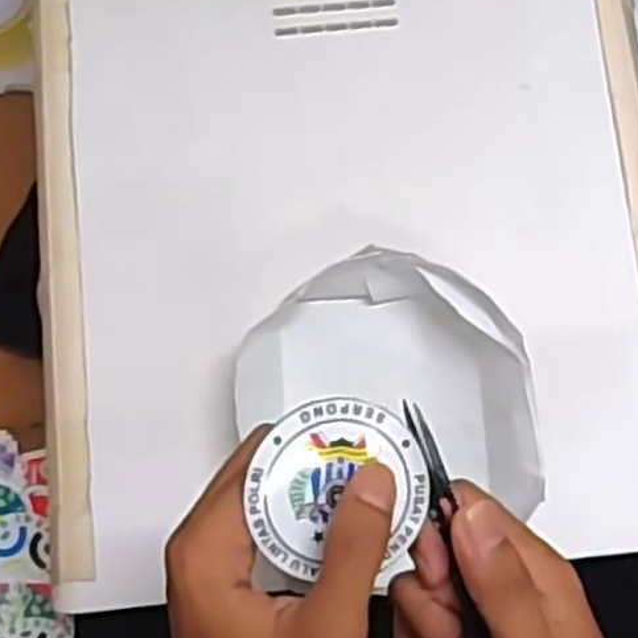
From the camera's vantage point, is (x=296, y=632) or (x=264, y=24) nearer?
(x=296, y=632)

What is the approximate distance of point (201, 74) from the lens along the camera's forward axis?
0.63 m

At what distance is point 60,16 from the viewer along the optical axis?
645 mm

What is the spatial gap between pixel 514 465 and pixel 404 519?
19.5 centimetres

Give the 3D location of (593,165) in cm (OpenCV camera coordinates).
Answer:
(17.6, -9.8, 59.9)

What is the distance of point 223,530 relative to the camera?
0.33m

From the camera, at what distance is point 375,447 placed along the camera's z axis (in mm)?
336

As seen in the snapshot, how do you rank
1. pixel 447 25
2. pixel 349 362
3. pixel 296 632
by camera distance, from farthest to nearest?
pixel 447 25, pixel 349 362, pixel 296 632

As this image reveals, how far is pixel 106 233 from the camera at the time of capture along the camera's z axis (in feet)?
1.98

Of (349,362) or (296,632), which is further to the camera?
(349,362)

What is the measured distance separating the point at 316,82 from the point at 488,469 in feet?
0.91

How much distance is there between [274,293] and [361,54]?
0.18 m

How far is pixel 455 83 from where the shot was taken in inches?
24.58

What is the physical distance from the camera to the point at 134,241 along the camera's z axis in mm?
601

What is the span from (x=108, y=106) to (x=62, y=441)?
219 millimetres

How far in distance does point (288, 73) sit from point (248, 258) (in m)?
0.13

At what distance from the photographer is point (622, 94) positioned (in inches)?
24.33

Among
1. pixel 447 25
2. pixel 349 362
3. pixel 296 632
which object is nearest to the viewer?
pixel 296 632

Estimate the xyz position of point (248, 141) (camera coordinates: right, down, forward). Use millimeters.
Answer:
(-45, -114, 617)

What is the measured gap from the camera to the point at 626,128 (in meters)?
0.61

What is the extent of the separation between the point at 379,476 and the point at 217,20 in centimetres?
40.6

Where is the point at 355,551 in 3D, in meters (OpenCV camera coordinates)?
(0.013, 0.079, 0.316)
